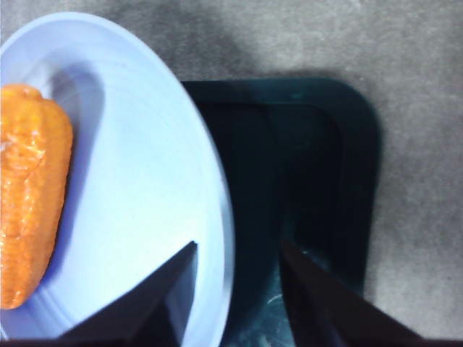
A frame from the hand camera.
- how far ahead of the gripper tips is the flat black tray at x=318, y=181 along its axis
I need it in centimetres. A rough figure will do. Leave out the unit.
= 1
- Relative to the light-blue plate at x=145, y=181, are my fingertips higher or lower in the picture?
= lower
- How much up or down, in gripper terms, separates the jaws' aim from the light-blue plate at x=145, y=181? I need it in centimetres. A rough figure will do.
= 1 up
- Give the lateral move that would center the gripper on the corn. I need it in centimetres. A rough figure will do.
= 11 to the left
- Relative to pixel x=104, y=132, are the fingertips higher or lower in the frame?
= lower
